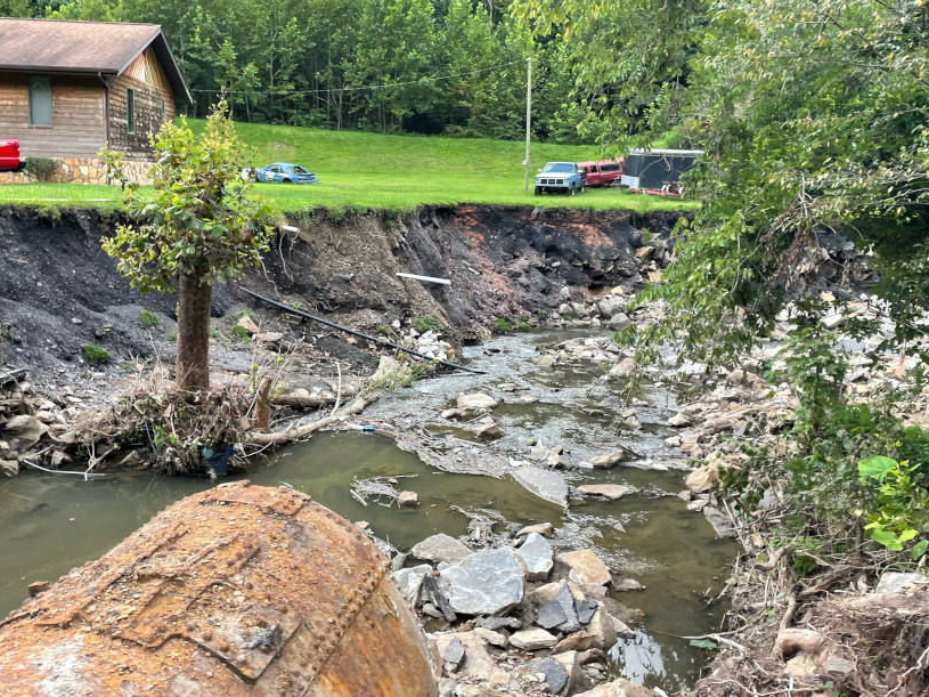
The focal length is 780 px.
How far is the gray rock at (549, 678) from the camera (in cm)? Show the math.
Edge pixels: (530, 661), (560, 694)
Actual span ~ 30.8 cm
Span in the image = sqrt((560 - 530)**2 + (694 - 661)**2) = 45 px
Depth = focal length * actual span / span in the image = 780 * 30.8 / 45 = 533.9 cm
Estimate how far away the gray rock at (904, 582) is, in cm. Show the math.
Edge pixels: (877, 583), (926, 582)
Actual span ~ 29.1 cm
Span in the image = sqrt((926 - 877)**2 + (583 - 582)**2) = 49 px
Depth = focal length * actual span / span in the image = 780 * 29.1 / 49 = 463.2 cm
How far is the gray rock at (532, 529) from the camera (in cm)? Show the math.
Edge pixels: (518, 530), (554, 530)
Actual span ~ 36.5 cm
Span in the image = 554 - 518 = 36 px
Depth = focal length * actual span / span in the image = 780 * 36.5 / 36 = 790.8 cm
